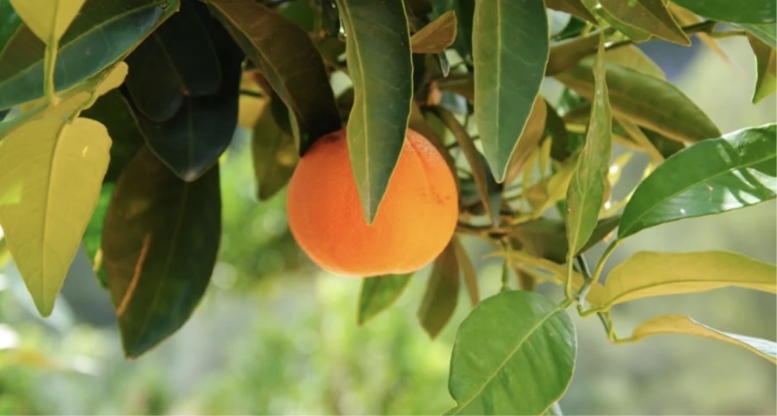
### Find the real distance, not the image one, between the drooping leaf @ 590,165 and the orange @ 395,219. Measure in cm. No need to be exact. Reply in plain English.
The orange @ 395,219 lies at a distance from the drooping leaf @ 590,165 of about 9 centimeters.

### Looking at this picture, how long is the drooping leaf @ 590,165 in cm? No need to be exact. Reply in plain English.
Physically, the drooping leaf @ 590,165 is about 9 centimeters in length.

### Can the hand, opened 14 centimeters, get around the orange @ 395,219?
yes

